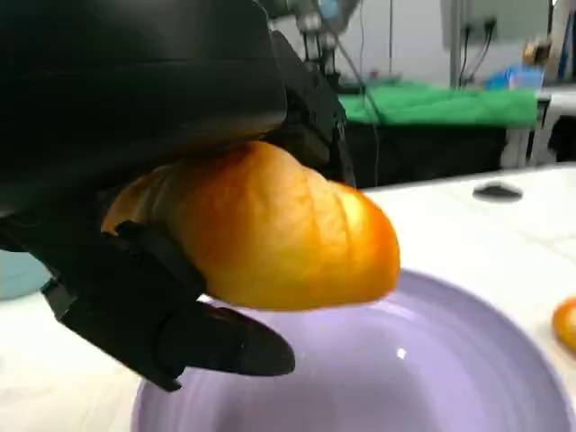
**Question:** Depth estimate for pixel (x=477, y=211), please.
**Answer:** 0.434 meters

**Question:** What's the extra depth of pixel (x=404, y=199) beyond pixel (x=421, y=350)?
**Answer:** 0.278 meters

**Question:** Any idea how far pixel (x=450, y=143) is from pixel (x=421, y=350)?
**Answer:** 0.640 meters

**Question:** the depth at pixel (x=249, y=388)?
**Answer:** 0.203 meters

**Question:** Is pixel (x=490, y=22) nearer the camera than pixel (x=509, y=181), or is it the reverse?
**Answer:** pixel (x=509, y=181)

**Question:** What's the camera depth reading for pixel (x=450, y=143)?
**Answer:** 0.754 meters

